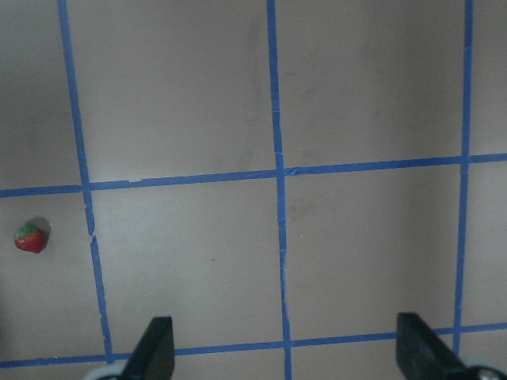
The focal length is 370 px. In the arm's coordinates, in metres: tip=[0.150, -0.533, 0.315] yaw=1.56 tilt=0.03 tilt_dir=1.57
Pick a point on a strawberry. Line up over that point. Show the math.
Strawberry: pixel (28, 239)
Where the gripper would land: (258, 211)
Error right in the image: about -0.281 m
Error up in the image: about -0.023 m
Image right, in the arm's axes = (cos(yaw), sin(yaw)) = (cos(1.56), sin(1.56)) = (0.011, 1.000)
Image up, in the arm's axes = (-sin(yaw), cos(yaw)) = (-1.000, 0.011)
Move = error right * image right + error up * image up = -0.281 * (0.011, 1.000) + (-0.023) * (-1.000, 0.011) = (0.020, -0.281) m
New position = tip + move = (0.150, -0.533) + (0.020, -0.281) = (0.170, -0.814) m
Distance to move = sqrt(0.020^2 + (-0.281)^2) = 0.282 m
Already lined up (within 0.02 m)? 0.282 >= 0.02, so no
